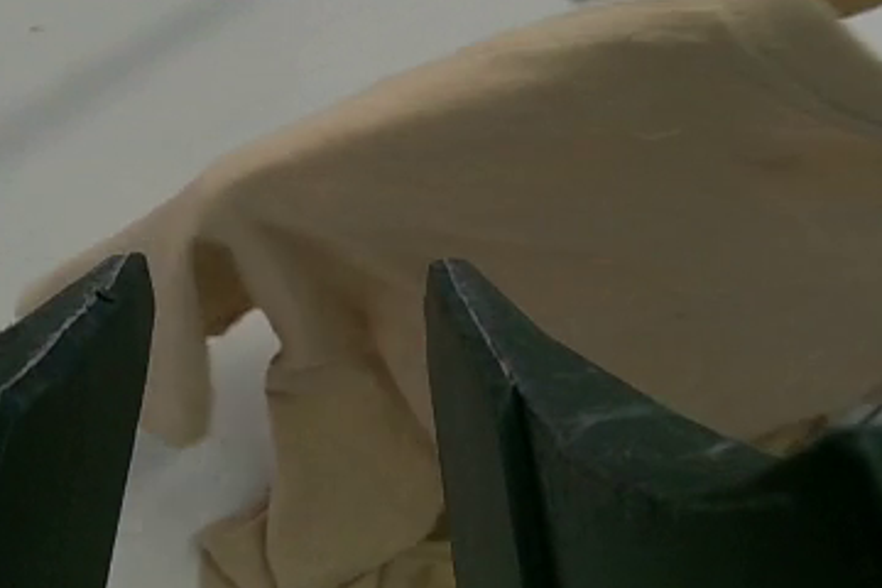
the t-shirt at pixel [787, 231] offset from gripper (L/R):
Right by 14.3 cm.
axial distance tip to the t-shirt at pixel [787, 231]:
8.4 cm.
